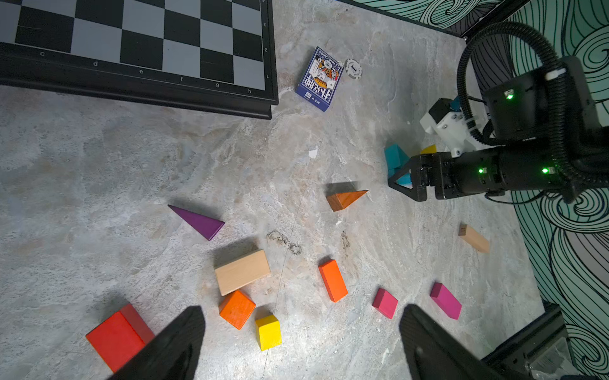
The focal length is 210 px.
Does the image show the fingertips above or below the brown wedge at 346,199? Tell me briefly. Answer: The fingertips appear below the brown wedge at 346,199 in the image.
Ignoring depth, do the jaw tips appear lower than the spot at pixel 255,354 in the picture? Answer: No.
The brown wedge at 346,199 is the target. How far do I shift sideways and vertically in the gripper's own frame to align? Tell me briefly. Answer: Shift 2.7 inches to the right and 2.5 inches down.
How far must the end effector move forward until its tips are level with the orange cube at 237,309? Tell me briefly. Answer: Approx. 3.7 inches.
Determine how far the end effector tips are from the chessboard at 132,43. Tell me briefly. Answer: 12.3 inches, roughly.
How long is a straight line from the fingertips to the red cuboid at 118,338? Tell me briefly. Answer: The red cuboid at 118,338 is 8.2 inches away.
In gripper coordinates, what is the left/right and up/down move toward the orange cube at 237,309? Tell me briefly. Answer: Shift 2.7 inches to the left and 4.9 inches down.
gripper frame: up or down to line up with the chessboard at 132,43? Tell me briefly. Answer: You'd move up.
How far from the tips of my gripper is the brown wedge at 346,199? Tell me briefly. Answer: 9.3 inches from the fingertips.
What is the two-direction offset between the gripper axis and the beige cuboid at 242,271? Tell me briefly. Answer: Move 2.6 inches to the left and 3.8 inches down.
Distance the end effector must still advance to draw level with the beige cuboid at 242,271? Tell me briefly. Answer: 4.7 inches from the fingertips.
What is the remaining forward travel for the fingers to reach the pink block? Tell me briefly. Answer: Around 6.3 inches forward.
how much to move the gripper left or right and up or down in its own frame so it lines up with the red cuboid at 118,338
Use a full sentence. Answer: The gripper should go 6.6 inches to the left and 4.4 inches down.
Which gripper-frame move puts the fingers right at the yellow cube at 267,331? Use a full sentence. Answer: Go 1.5 inches to the left, 6.2 inches down and 3.6 inches forward.
